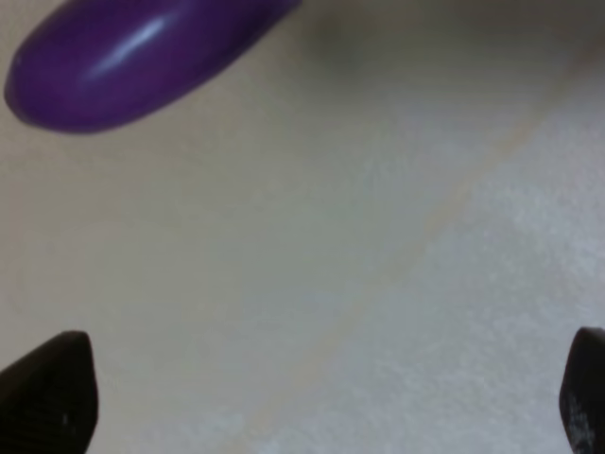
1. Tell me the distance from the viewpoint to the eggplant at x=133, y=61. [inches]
6.5 in
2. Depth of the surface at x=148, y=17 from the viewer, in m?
0.159 m
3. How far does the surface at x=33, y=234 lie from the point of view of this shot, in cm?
25.9 cm
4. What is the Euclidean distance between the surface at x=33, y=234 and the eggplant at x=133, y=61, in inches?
5.0 in
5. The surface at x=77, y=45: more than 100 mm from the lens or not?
yes
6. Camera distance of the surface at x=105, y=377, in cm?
28.0 cm
